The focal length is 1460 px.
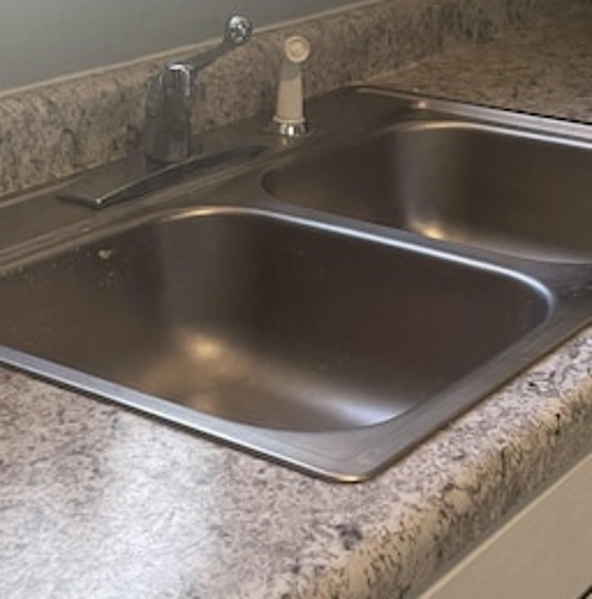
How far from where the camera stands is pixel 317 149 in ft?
4.70

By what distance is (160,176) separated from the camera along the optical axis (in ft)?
4.26

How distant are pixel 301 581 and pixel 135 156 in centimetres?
75

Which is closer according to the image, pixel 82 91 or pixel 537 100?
pixel 82 91

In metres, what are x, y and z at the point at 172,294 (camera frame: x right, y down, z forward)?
(-0.11, 0.00, 1.25)

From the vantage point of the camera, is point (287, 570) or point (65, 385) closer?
point (287, 570)

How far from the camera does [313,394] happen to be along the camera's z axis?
4.05ft

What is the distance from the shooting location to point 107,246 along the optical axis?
1202 millimetres

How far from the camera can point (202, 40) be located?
150cm

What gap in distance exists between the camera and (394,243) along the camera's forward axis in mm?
1173

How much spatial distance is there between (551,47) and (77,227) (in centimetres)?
87

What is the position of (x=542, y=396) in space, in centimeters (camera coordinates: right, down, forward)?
(15, 6, 90)

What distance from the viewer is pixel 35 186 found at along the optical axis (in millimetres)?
1294

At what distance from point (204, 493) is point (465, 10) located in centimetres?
119

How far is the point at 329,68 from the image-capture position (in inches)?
63.9

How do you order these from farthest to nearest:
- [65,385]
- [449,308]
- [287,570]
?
[449,308] > [65,385] > [287,570]

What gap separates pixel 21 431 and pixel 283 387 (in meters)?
0.42

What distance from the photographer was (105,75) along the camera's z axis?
1.37 m

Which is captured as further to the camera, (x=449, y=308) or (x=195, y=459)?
(x=449, y=308)

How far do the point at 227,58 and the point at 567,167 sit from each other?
362mm

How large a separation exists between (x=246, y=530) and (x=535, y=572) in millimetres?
268

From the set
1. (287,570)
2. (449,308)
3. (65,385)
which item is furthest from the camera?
(449,308)

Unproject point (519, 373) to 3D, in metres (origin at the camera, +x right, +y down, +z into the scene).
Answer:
(0.14, 0.05, 0.93)
